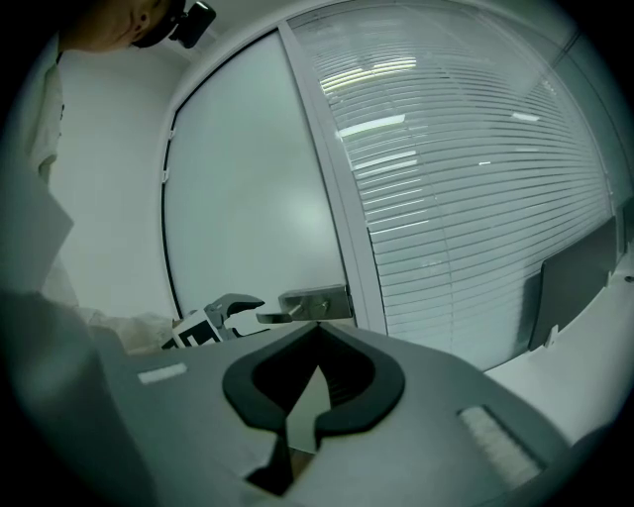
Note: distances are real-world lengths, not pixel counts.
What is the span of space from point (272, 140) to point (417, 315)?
549mm

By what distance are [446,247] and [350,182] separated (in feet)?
0.742

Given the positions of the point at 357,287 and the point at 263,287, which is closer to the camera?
the point at 357,287

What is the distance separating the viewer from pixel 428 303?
0.255m

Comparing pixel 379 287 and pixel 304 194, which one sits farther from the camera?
pixel 304 194

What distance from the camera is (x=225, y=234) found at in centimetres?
41.4

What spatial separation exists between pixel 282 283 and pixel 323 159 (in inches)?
11.74

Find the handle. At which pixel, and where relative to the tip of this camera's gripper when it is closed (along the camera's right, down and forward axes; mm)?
[312, 302], offset (-6, 61, 212)

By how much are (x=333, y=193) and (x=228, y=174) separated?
356 mm

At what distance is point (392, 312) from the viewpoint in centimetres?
27.8

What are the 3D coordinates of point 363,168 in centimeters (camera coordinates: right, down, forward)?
(9.1, -16.7, 27.5)

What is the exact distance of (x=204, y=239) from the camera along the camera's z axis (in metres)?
0.454

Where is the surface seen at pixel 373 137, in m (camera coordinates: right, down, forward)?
(0.117, -0.241, 0.261)

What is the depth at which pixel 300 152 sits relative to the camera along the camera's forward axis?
319 mm

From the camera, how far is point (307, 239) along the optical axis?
331mm

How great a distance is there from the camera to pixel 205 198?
1.449 feet

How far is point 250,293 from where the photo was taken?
398 mm
